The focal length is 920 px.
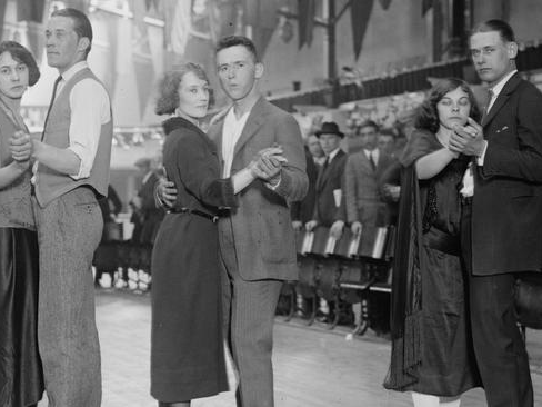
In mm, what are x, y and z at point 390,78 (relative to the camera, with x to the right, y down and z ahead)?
(1628, -1703, 12570)

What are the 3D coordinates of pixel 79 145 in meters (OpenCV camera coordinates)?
(-0.63, -0.19, 3.02)

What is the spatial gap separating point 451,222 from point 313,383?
2.03m

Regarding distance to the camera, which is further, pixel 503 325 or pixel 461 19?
pixel 461 19

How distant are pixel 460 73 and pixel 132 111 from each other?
10.2 m

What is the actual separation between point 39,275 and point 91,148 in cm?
56

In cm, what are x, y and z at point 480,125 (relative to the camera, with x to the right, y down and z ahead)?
(76, -28, 335)

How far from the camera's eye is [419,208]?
11.2ft

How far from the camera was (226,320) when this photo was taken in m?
3.24

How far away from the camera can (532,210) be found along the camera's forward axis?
320 cm

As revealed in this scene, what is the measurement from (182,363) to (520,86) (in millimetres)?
1526

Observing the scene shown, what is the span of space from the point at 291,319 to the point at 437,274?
511cm

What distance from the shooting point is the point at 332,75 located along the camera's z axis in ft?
56.3

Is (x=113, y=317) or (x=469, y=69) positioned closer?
(x=113, y=317)

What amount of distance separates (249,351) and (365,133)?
18.4 feet

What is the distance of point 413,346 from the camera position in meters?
3.41

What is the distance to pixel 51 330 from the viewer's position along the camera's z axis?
311cm

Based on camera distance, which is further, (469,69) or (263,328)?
(469,69)

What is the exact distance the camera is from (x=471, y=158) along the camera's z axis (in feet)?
11.2

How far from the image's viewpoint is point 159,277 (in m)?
3.23

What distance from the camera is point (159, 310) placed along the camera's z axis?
3209 mm

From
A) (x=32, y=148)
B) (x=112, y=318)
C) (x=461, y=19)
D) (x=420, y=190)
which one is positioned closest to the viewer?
(x=32, y=148)

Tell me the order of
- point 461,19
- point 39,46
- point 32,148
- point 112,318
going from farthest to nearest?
point 39,46 > point 461,19 > point 112,318 > point 32,148
